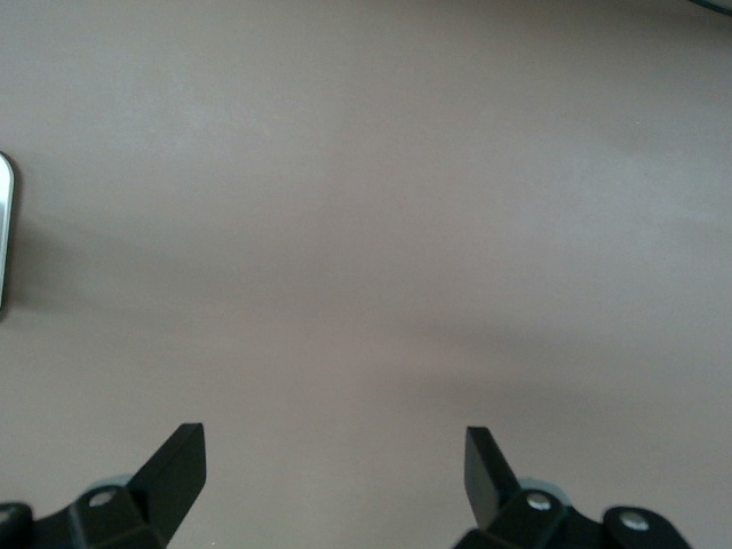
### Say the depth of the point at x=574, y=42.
20.4 in

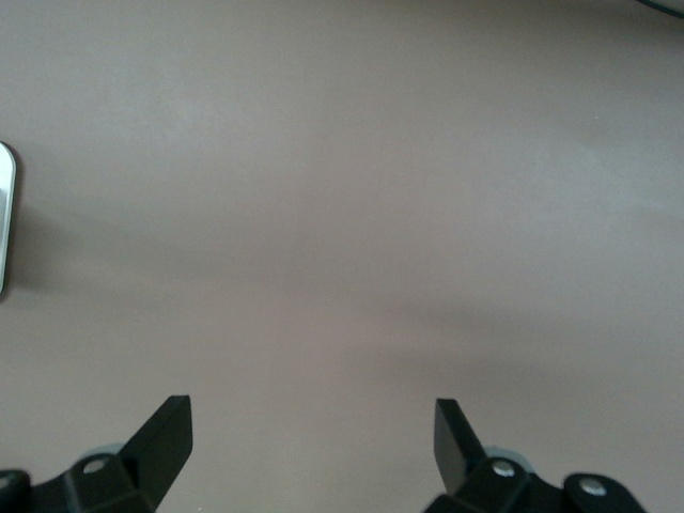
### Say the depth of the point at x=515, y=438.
23.7 in

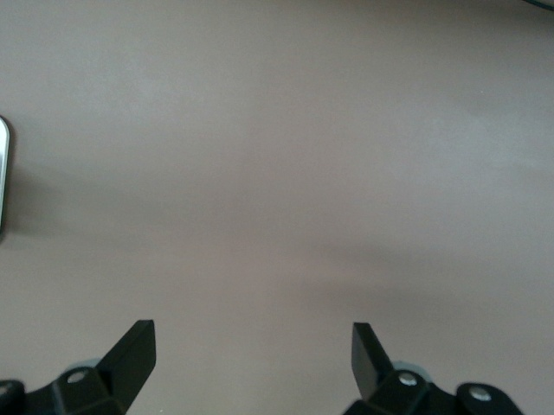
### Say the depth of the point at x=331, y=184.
21.6 in

